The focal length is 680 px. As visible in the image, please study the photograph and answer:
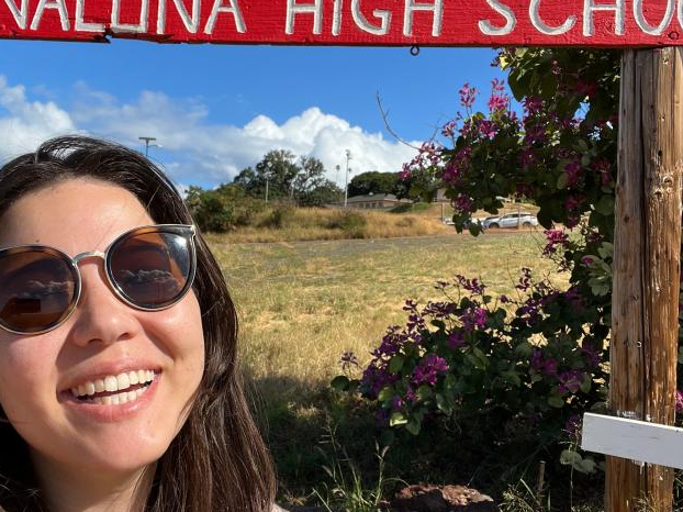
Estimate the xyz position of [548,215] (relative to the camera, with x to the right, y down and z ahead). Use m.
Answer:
(1.09, -0.21, 3.71)

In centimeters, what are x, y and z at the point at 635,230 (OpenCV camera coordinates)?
(112, -10, 269)

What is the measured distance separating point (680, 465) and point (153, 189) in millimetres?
2161

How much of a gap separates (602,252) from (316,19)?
1.72 m

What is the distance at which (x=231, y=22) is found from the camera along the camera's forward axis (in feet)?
8.64

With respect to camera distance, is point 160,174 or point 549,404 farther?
point 549,404

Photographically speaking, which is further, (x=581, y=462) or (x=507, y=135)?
(x=507, y=135)

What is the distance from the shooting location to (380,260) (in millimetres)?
19145

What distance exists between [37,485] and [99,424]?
247 millimetres

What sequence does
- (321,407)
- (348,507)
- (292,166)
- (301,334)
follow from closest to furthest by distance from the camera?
1. (348,507)
2. (321,407)
3. (301,334)
4. (292,166)

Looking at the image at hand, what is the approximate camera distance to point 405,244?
26.3 metres

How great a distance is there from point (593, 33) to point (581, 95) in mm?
765

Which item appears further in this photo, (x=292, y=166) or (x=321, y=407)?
(x=292, y=166)

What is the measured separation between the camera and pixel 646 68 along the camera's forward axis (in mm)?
2655

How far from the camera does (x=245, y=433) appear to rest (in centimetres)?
142

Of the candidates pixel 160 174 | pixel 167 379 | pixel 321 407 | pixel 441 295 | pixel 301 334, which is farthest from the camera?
pixel 441 295

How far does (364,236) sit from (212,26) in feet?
98.7

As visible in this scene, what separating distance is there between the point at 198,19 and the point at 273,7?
30cm

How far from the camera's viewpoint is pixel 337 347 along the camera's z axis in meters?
7.39

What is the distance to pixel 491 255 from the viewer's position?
62.1ft

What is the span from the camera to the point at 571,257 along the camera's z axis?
396 centimetres

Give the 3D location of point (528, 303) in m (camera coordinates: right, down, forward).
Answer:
(1.07, 0.28, 4.02)

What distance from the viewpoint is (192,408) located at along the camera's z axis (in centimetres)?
128
